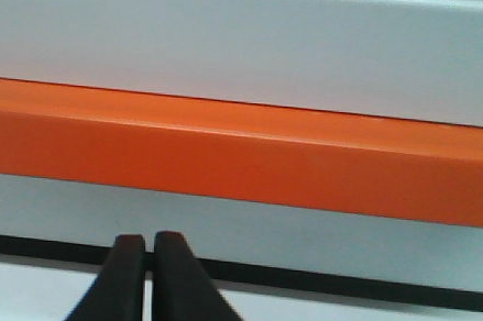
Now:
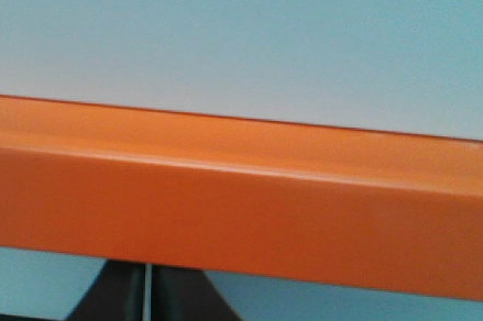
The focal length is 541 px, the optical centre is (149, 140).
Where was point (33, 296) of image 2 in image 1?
[84, 226]
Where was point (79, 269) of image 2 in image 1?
[118, 207]
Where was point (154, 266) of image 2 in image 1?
on the gripper
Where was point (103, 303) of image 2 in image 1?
on the gripper
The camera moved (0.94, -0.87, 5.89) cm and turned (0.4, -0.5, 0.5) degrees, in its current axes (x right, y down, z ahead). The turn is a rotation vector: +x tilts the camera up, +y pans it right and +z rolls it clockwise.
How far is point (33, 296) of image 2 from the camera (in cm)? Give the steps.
Match in image 1: (84, 226)
Lens distortion: small
Without the rotation = (84, 226) rotated by (-0.4, 0.5, -0.5) degrees = (89, 230)
Shift in y = 230 - 296 = -66 px
Pixels from centre = 230 - 140 = 90 px
Depth = (focal length × move down - pixels from centre × move ahead) / shift = (541 × (-0.87) - 90 × 5.89) / (-66) = (-470.67 - 530.1) / (-66) = -1000.77 / (-66) = 15.2 cm
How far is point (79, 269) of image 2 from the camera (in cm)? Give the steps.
Match in image 1: (118, 207)
Lens distortion: small
Without the rotation = (118, 207) rotated by (-0.4, 0.5, -0.5) degrees = (123, 211)
Shift in y = 211 - 269 = -58 px
Pixels from centre = 211 - 140 = 71 px
Depth = (focal length × move down - pixels from centre × move ahead) / shift = (541 × (-0.87) - 71 × 5.89) / (-58) = (-470.67 - 418.19) / (-58) = -888.86 / (-58) = 15.3 cm
